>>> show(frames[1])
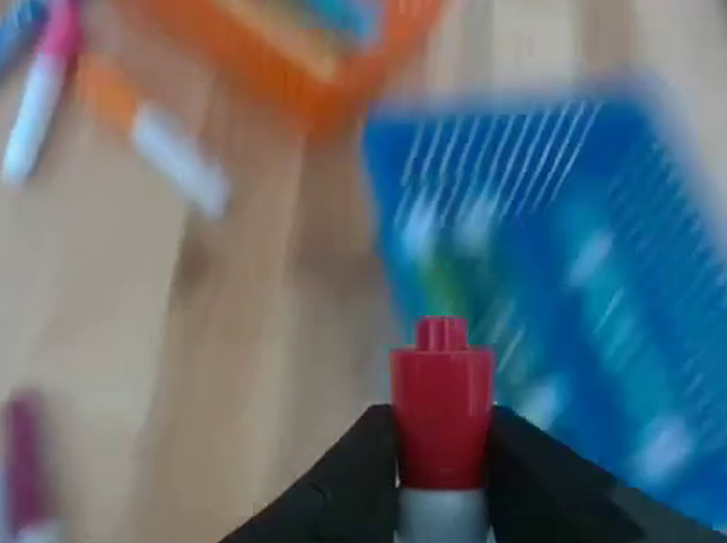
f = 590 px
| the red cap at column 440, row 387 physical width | 17 millimeters |
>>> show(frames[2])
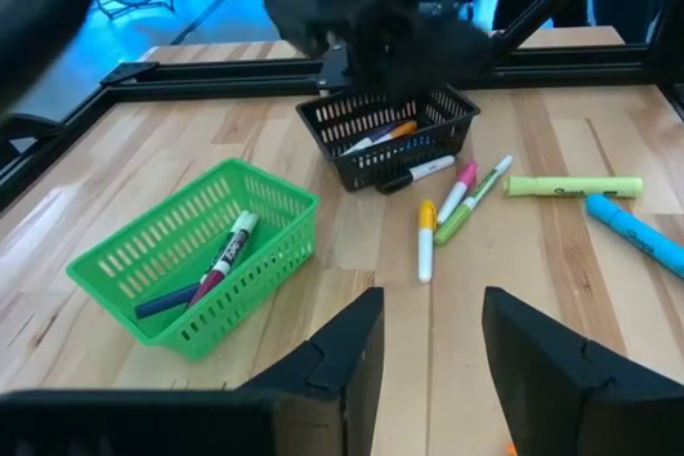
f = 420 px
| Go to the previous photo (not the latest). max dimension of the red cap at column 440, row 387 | 28 millimeters |
